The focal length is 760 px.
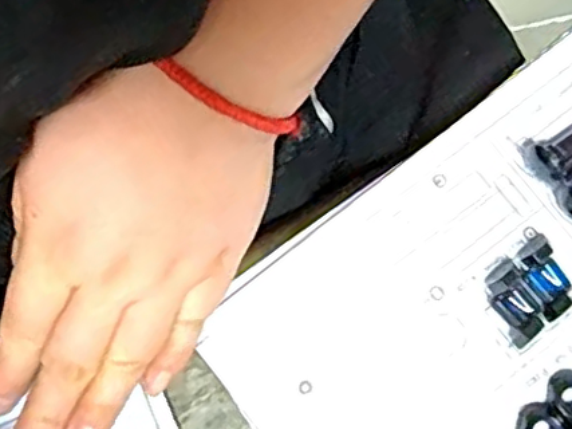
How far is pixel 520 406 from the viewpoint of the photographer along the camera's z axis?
293 mm

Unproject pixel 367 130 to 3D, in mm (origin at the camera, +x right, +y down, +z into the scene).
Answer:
(39, -40, 358)

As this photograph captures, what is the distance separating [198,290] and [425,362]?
93 mm

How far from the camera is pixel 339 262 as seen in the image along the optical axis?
307 millimetres

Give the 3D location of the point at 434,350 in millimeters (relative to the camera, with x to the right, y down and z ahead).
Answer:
(58, 53, 298)

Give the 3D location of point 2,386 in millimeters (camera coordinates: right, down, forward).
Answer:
(-103, 62, 284)

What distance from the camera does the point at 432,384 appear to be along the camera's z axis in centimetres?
29.6

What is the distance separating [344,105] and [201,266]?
0.418 feet

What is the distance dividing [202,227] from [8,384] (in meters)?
0.10

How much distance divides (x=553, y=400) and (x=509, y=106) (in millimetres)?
121

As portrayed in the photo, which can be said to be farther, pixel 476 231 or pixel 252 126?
pixel 476 231

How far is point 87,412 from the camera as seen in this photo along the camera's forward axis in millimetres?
284

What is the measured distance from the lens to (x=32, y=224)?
254 mm

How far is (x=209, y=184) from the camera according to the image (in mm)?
251

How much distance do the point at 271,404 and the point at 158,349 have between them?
4.9 centimetres

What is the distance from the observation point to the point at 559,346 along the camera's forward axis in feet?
0.97

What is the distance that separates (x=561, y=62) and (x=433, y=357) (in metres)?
0.14

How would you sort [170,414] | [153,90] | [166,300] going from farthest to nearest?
1. [170,414]
2. [166,300]
3. [153,90]

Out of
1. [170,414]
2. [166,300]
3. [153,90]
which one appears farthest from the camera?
[170,414]

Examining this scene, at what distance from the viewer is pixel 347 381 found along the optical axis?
29.6 centimetres

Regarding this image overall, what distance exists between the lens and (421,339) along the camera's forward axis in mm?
300
